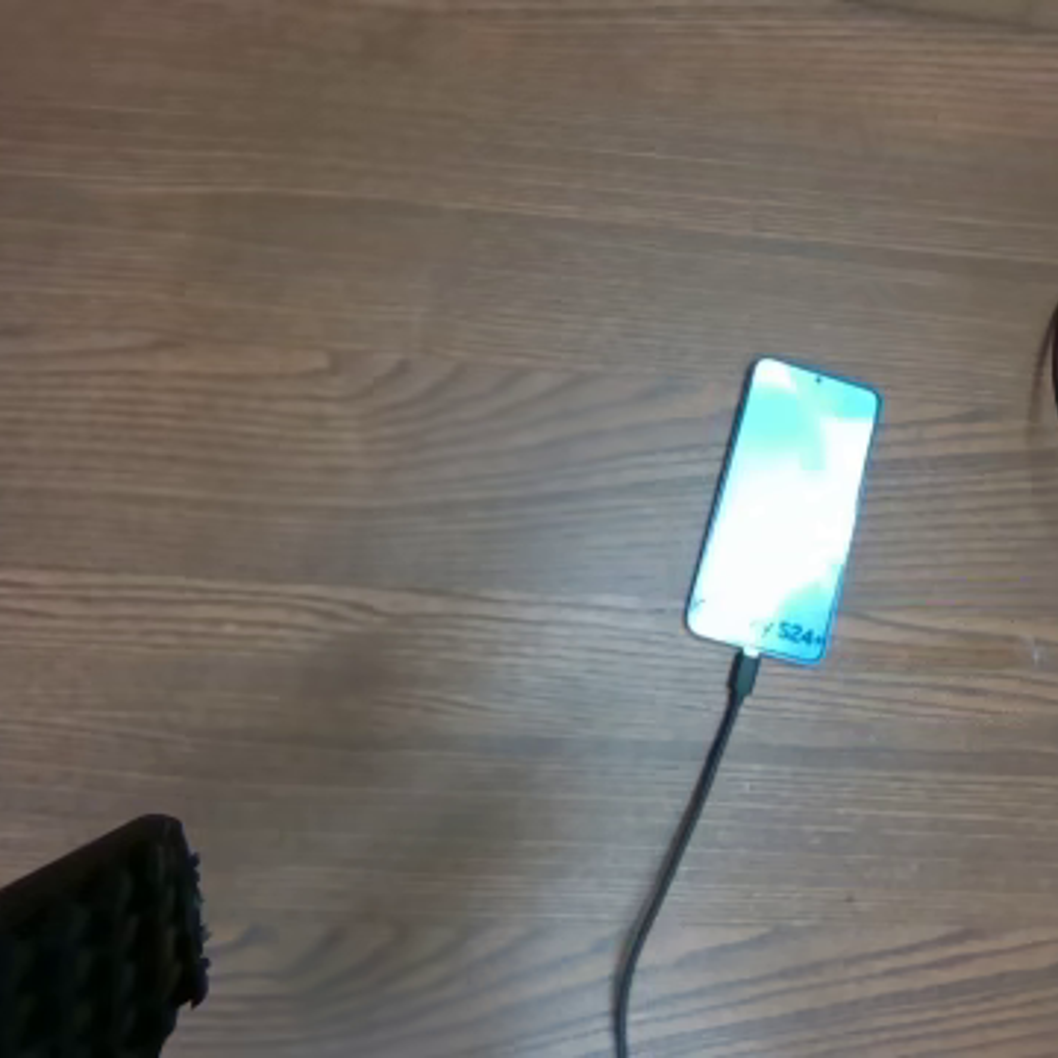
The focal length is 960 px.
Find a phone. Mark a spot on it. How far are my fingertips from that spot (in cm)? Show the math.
Where the fingertips would meet: pixel (647, 868), depth ≈ 9.5 cm
Phone: pixel (768, 574), depth ≈ 50.6 cm
Ahead = object depth − fingertip depth = 50.6 − 9.5 = 41.1 cm
Right of the fingertips ≈ 6.0 cm
Down from the fingertips ≈ -1.0 cm
Distance = √(ahead² + right² + down²) = √(41.1² + 6.0² + (-1.0)²) = 41.5 cm
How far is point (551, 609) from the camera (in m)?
0.494
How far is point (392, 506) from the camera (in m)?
0.491
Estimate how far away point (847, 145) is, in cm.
56.8
